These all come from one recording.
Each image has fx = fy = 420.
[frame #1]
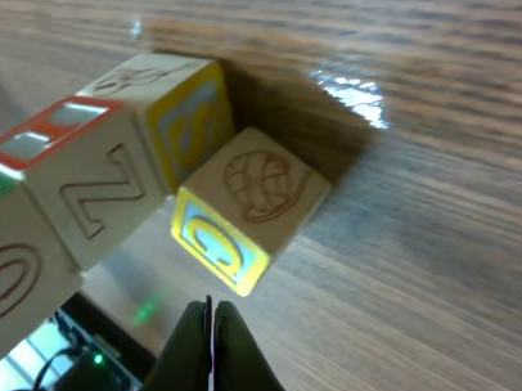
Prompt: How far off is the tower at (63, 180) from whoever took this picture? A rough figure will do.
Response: 0.09 meters

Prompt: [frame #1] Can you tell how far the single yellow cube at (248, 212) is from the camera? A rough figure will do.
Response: 0.10 meters

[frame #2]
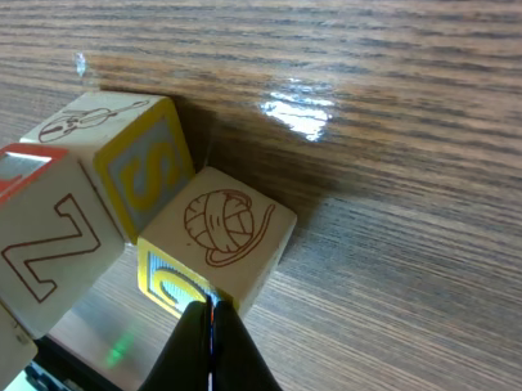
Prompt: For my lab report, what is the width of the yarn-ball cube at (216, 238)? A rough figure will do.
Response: 0.03 meters

